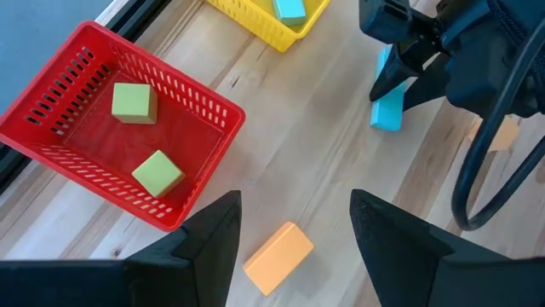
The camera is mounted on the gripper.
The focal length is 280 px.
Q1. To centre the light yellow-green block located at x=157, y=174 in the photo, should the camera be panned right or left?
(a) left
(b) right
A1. a

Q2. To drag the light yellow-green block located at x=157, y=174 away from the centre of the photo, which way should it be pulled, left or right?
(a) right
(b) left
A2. b

